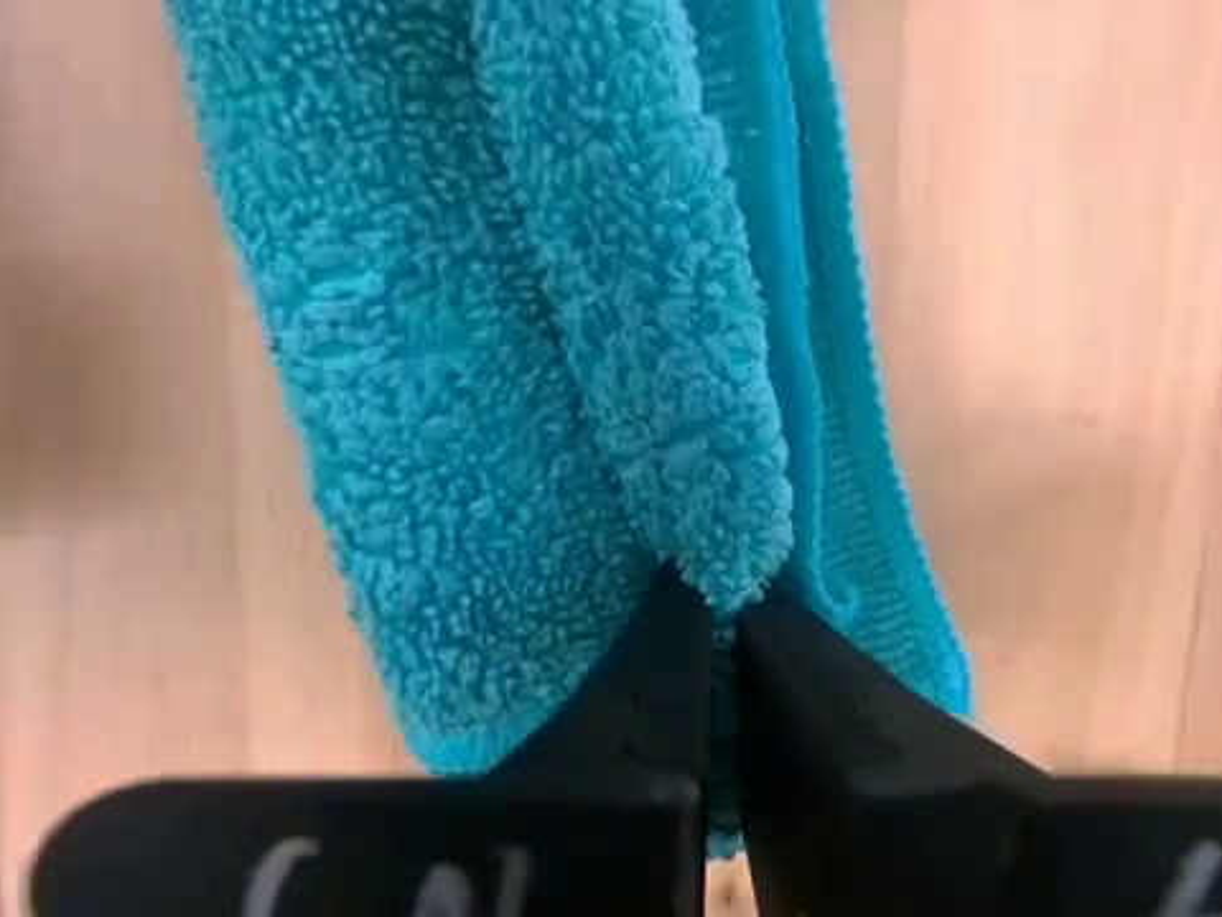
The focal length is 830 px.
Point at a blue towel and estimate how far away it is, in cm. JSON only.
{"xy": [533, 177], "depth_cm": 9.7}
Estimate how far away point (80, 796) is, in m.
0.13
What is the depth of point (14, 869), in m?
0.14
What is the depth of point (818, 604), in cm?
10.7
